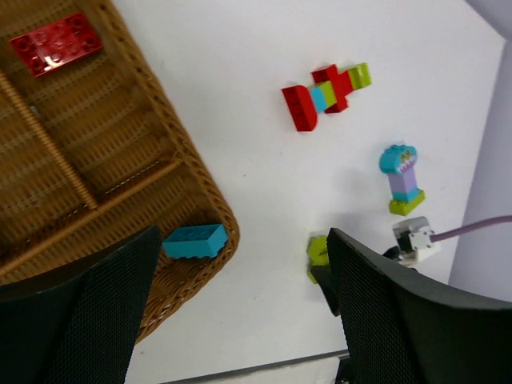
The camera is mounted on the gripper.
<question>Assuming identical actual sizes, which would cover fewer pixels: the teal brick near (194, 241) or the green lego near (319, 250)?</question>
<answer>the green lego</answer>
<question>A vertical line sweeps across the photo from right to left. Which does it reach last, the green lego near (319, 250) or the teal brick near (194, 241)?</question>
<answer>the teal brick</answer>
<question>If the wrist camera rolled 180 degrees about its lens axis, on which side of the green lego near (319, 250) would the teal brick near (194, 241) appear, right or left?</question>
<answer>right</answer>
<question>If a sonar at the camera pinged, whose echo would come back first, the teal brick near (194, 241) or the green lego near (319, 250)?</question>
<answer>the teal brick</answer>
